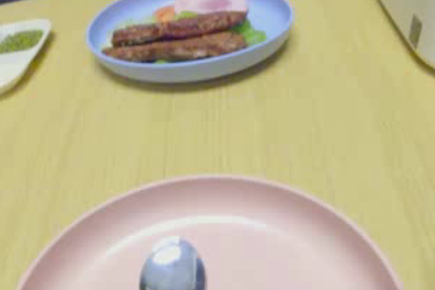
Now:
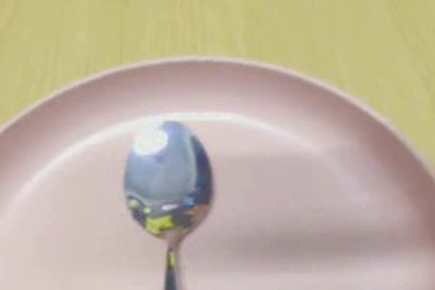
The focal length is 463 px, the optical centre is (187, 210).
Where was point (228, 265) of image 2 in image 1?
out of view
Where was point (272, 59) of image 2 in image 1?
[279, 172]
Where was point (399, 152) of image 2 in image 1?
[363, 248]
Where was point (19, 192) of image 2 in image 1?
[84, 269]
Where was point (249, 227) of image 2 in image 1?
out of view
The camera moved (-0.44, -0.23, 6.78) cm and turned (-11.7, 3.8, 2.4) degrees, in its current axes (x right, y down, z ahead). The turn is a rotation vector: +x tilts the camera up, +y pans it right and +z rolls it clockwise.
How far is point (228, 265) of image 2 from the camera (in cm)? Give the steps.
In image 1: out of view, so can't triangulate
Depth ≈ 15.9 cm
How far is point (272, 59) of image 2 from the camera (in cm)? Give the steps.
In image 1: (279, 172)
Lens distortion: too large to triangulate
Depth ≈ 21.8 cm
